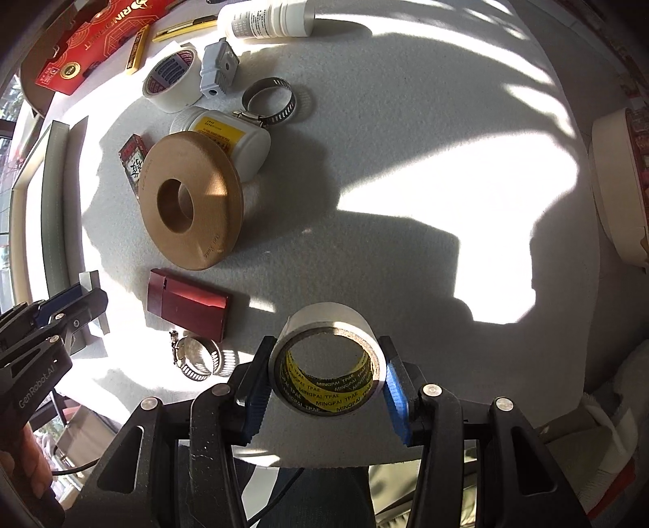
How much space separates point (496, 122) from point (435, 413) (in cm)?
18.9

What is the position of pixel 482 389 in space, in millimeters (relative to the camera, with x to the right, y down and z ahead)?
(119, 86, 151)

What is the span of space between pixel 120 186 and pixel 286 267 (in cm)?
16.3

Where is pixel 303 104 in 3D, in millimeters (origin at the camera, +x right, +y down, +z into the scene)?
(-15, -110, 133)

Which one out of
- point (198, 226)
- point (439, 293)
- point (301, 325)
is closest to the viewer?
point (301, 325)

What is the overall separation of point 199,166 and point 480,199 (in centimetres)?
16.3

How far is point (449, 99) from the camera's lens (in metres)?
0.126

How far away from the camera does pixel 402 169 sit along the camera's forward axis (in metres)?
0.135

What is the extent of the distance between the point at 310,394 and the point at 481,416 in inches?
2.88

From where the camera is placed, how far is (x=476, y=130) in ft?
0.420

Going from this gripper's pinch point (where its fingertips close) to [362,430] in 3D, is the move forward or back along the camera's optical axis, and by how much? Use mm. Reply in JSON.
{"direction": "forward", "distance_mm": 30}

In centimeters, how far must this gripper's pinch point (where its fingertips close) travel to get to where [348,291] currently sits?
3.5

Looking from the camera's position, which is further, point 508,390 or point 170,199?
point 508,390

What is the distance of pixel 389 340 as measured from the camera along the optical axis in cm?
11.1

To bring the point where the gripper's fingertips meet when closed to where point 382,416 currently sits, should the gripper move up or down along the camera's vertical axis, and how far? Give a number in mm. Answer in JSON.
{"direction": "down", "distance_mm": 63}

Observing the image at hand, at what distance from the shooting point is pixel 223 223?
0.106m

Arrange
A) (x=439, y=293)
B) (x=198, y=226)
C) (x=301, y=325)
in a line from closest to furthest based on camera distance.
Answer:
(x=301, y=325) < (x=198, y=226) < (x=439, y=293)

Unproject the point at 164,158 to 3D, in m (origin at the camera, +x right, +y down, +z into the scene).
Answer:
(-0.085, -0.062, 0.100)

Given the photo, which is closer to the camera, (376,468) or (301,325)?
(301,325)

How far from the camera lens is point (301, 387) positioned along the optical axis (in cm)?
10.6

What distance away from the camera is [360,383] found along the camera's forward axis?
0.105 metres

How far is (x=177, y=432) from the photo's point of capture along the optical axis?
0.060 m

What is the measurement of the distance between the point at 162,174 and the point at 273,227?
73mm

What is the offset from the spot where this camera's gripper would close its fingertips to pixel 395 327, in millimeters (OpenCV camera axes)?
(41, -6, 19)

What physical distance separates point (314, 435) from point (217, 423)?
13.1 centimetres

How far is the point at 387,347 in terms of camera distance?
10.6cm

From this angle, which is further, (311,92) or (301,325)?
(311,92)
